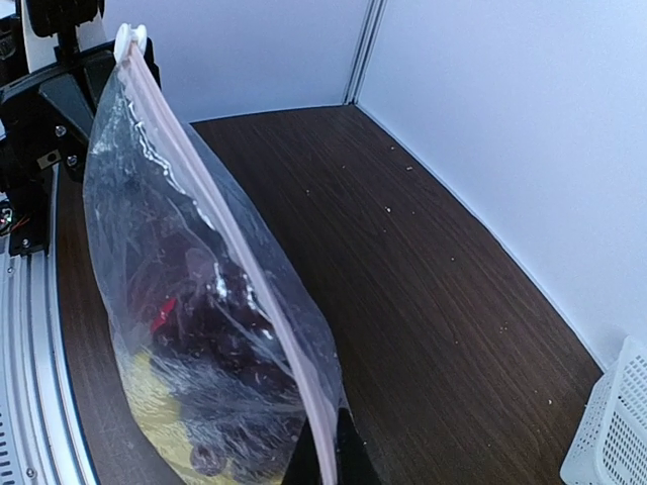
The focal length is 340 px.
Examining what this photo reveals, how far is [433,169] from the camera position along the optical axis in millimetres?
716

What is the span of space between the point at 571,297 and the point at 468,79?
0.455 metres

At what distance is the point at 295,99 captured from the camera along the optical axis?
2.662 feet

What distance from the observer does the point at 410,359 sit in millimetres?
403

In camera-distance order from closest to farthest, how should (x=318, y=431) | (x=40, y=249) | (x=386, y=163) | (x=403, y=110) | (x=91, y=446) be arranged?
(x=318, y=431) < (x=91, y=446) < (x=40, y=249) < (x=386, y=163) < (x=403, y=110)

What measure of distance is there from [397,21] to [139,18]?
55.4cm

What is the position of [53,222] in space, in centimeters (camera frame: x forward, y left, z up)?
(40.6, 42.0, 2.7)

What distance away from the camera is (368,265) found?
49.3 cm

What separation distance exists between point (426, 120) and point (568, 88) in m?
0.329

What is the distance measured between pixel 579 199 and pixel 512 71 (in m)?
0.254

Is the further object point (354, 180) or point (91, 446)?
point (354, 180)

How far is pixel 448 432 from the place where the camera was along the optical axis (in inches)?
13.56

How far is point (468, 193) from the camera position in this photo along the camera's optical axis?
0.658 m

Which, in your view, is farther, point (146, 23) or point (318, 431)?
point (146, 23)

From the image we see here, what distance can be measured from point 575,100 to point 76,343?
0.780 metres

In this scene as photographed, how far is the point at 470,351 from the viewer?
0.428 meters

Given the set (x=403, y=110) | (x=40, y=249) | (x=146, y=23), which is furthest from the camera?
(x=403, y=110)

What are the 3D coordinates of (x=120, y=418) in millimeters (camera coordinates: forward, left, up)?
(276, 214, -184)

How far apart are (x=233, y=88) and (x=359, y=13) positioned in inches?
14.10

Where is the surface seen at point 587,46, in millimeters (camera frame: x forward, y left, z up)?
(370, -407, 304)

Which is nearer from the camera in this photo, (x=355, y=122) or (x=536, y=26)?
(x=536, y=26)

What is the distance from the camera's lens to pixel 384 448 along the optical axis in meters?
0.322

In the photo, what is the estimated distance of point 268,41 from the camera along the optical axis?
25.65 inches
